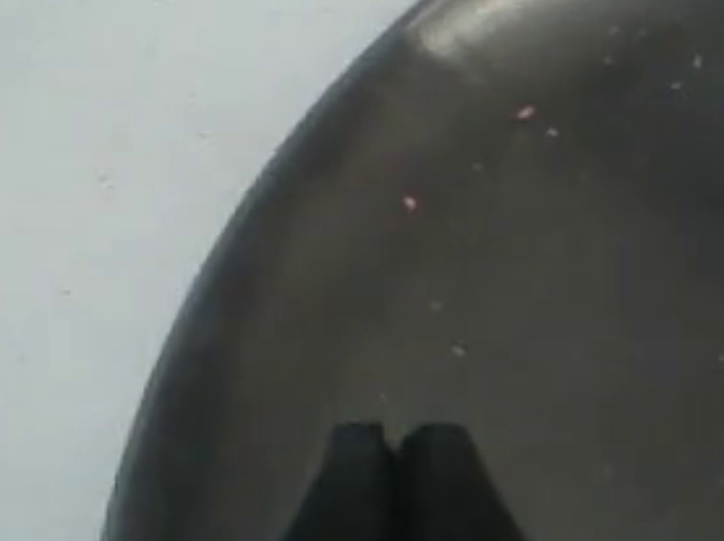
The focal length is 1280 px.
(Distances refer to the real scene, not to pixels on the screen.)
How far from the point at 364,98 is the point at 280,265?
3.5cm

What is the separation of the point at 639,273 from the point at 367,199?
5.0cm

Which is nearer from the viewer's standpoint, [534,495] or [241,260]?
[534,495]

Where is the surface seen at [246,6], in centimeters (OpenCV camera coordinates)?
(-2.5, -5.8, 27.8)

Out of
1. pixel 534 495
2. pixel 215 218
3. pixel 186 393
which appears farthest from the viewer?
pixel 215 218

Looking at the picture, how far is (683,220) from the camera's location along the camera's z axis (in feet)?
0.672

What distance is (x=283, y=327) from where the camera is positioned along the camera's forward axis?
0.217 metres

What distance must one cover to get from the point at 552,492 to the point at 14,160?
0.485ft

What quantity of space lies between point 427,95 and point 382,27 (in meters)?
0.034

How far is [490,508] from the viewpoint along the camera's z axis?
0.100m

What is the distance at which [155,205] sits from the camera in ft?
0.842

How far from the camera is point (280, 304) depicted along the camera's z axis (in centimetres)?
21.9

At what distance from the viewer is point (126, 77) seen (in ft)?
0.923

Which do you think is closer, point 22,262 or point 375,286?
point 375,286

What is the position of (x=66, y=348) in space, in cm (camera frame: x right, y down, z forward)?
(-5.6, 1.5, 24.6)

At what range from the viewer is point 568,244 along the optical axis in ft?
0.693

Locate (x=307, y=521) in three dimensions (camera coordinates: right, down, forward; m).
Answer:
(-0.004, 0.019, 0.097)

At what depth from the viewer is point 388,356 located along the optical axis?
213mm

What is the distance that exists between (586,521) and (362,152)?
0.251 feet

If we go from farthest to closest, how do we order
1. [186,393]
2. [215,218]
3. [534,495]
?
[215,218]
[186,393]
[534,495]

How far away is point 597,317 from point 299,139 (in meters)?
0.063

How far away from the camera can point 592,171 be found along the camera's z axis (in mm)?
216
